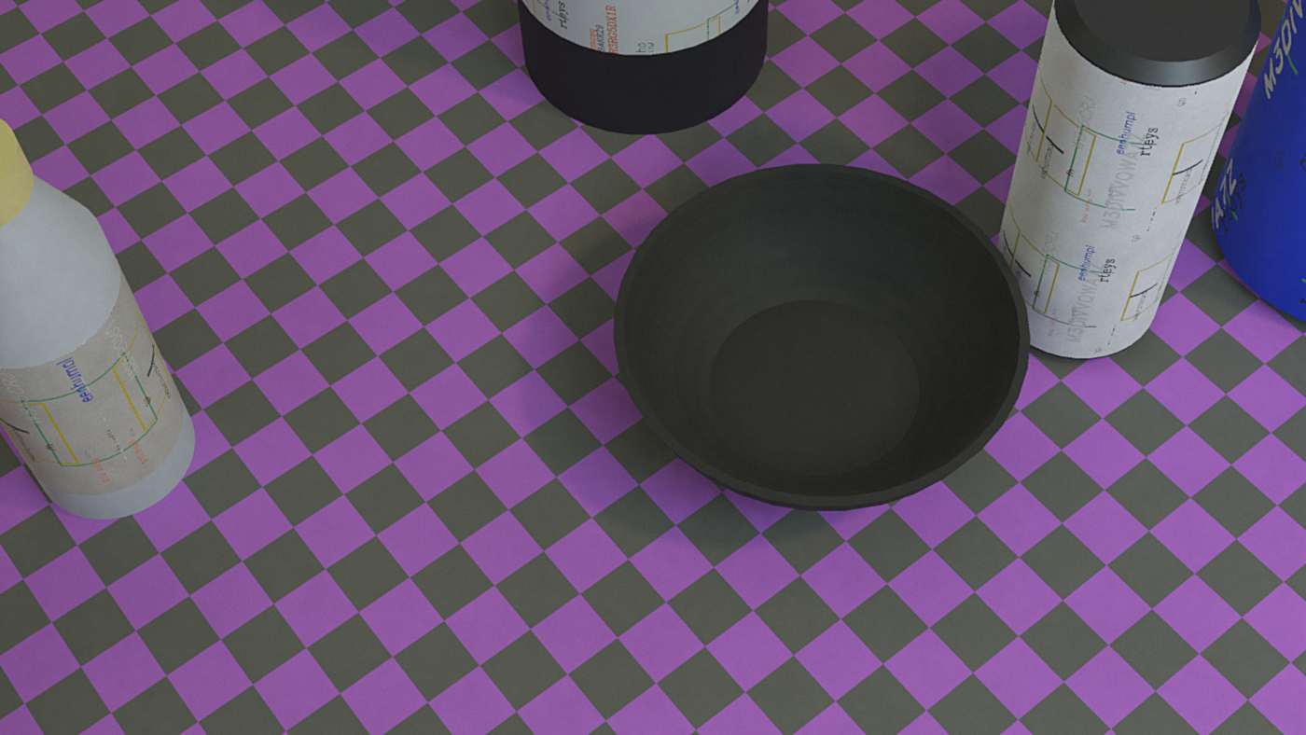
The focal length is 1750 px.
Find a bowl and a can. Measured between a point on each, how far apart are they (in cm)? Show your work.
Bowl: pixel (821, 336), depth ≈ 55.5 cm
Can: pixel (1118, 160), depth ≈ 46.9 cm
Offset in the image plane ≈ 8.4 cm
Depth offset = 55.5 - 46.9 = 8.6 cm
Straight-line distance = √(offset in the image plane² + depth offset²) = √(8.4² + 8.6²) = 12.0 cm
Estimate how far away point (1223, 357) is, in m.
0.55
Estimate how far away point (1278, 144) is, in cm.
51.5
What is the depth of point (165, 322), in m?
0.57
